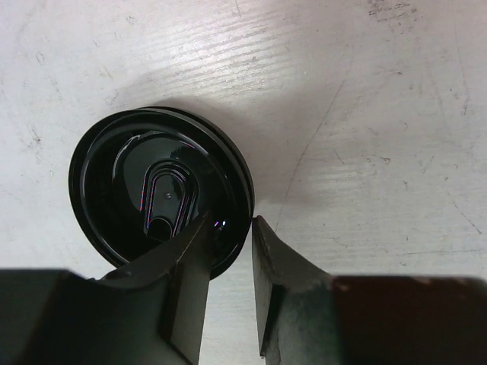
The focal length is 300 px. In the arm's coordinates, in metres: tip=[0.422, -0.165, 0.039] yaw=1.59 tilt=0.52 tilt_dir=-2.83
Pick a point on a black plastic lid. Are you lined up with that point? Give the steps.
Black plastic lid: at (151, 167)
Where the gripper would land: (231, 220)
Error right in the picture ≈ -0.045 m
Error up in the picture ≈ 0.022 m
Picture right, in the arm's axes = (cos(yaw), sin(yaw)) = (cos(1.59), sin(1.59)) = (-0.019, 1.000)
Picture up, in the arm's axes = (-sin(yaw), cos(yaw)) = (-1.000, -0.019)
Move = error right × picture right + error up × picture up = -0.045 × (-0.019, 1.000) + 0.022 × (-1.000, -0.019) = (-0.021, -0.045) m
Target = tip + move = (0.422, -0.165) + (-0.021, -0.045) = (0.401, -0.210) m
Distance to move = √((-0.021)² + (-0.045)²) = 0.050 m
Lined up (within 0.02 m)? 0.050 ≥ 0.02, so no
